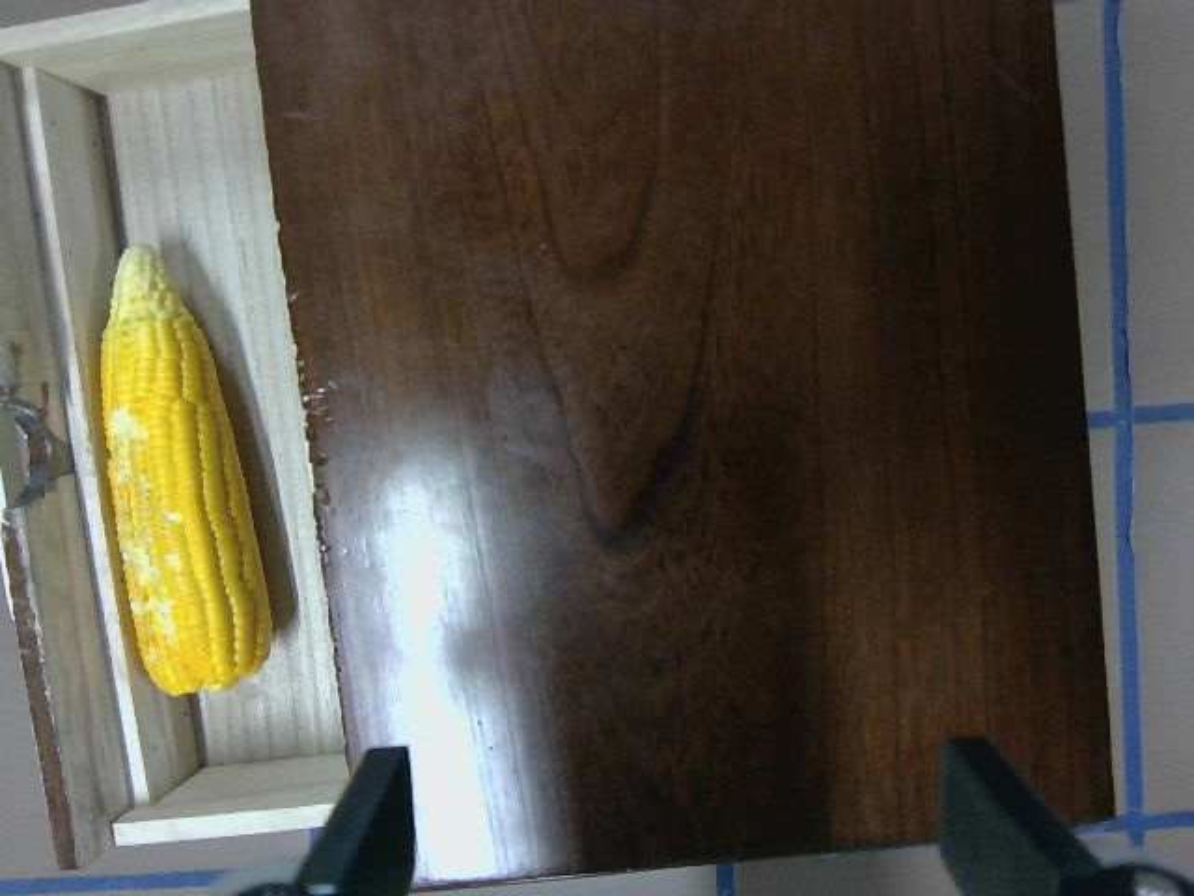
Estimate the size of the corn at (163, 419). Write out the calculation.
Real span ≈ 21.8 cm
Opposite edges: (132, 247), (213, 687)
Span in the image = √((213 - 132)² + (687 - 247)²) = 447 px
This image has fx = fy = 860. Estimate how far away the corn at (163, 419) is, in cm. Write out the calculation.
Depth = focal length × real span / span in the image = 860 × 21.8 / 447 = 41.9 cm
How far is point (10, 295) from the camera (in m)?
0.378
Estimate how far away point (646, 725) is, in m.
0.299
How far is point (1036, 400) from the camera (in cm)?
29.0
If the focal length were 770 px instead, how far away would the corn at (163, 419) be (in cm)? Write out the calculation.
Depth = focal length × real span / span in the image = 770 × 21.8 / 447 = 37.6 cm
